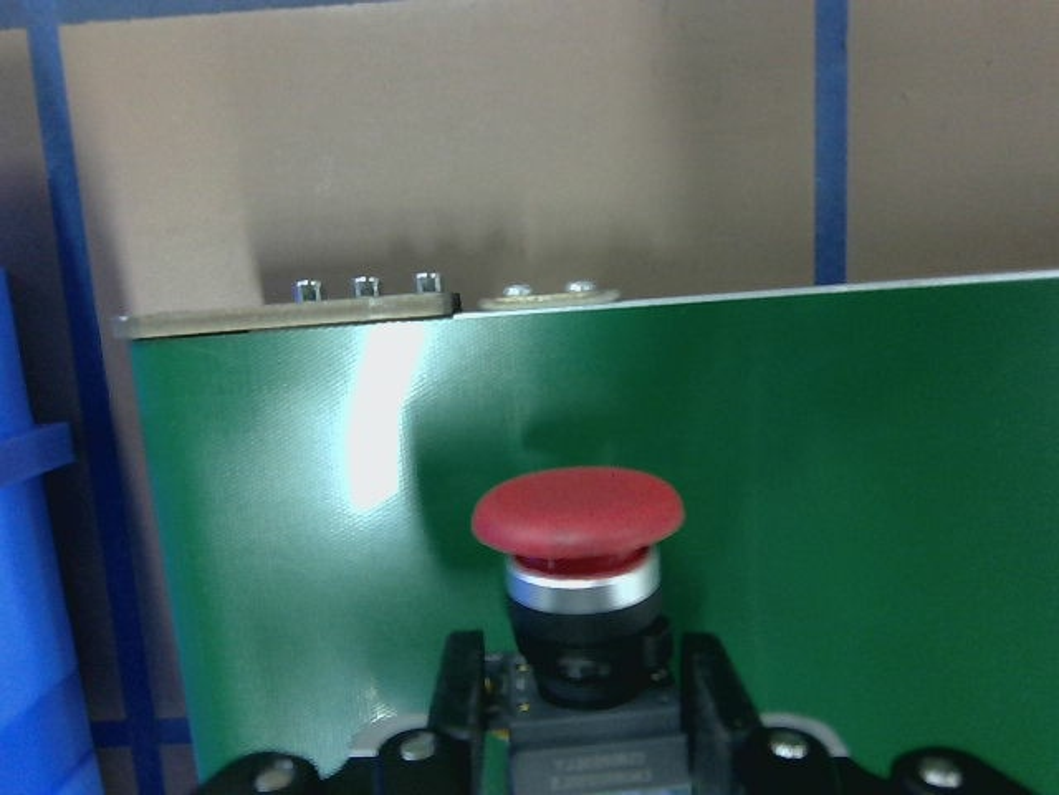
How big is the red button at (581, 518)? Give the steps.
Physical span ≈ 4.3 cm
Opposite edges: (474, 530), (681, 507)
Span in pixels = √((681 − 474)² + (530 − 507)²) = 208 px
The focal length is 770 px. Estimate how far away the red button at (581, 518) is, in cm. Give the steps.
Depth = focal length × physical span ÷ span in pixels = 770 × 4.3 ÷ 208 = 15.9 cm
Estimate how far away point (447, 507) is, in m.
0.180
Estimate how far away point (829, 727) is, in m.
0.186
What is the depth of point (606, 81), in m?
0.229
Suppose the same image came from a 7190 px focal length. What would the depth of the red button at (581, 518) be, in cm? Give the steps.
Depth = focal length × physical span ÷ span in pixels = 7190 × 4.3 ÷ 208 = 148.6 cm
